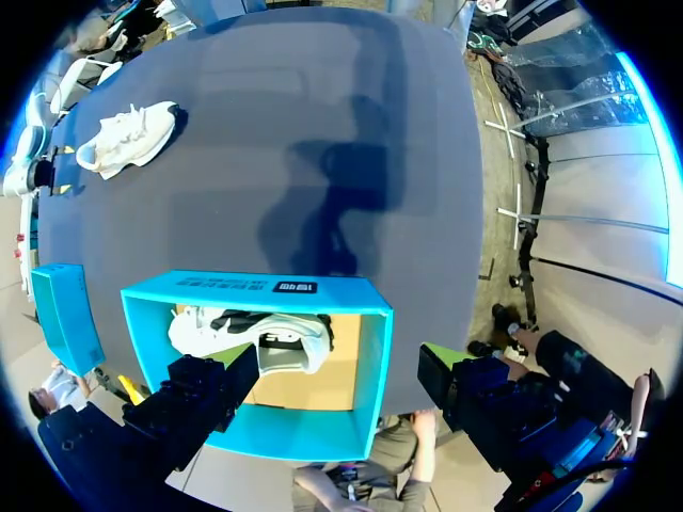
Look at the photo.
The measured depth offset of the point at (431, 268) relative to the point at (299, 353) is 6.9 cm.
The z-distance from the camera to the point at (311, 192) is 34.4 cm.
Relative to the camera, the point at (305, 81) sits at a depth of 31.0 cm.
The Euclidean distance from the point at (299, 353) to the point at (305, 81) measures 46.2 cm.
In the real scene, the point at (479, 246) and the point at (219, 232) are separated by 48.1 cm, point to point.
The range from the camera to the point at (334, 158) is 33.8 cm.
